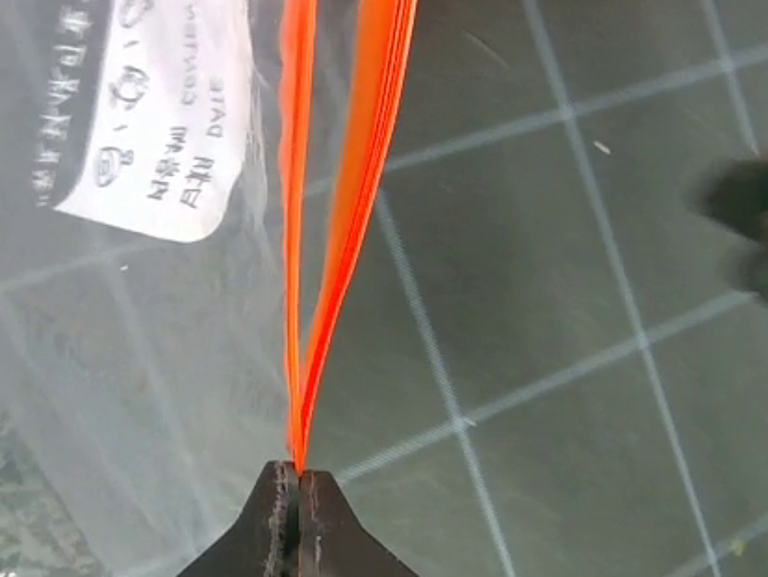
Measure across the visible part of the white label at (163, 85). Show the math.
True span ≈ 5.3 cm
Edges: (102, 72), (249, 104)
Span in pixels = sqrt((249 - 102)^2 + (104 - 72)^2) = 150 px
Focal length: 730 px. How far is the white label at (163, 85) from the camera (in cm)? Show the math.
Distance from the camera = focal length * true span / span in pixels = 730 * 5.3 / 150 = 25.8 cm
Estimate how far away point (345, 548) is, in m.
0.100
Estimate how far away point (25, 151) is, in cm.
24.7
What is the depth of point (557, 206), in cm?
31.9
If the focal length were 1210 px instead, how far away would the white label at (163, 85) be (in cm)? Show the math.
Distance from the camera = focal length * true span / span in pixels = 1210 * 5.3 / 150 = 42.8 cm
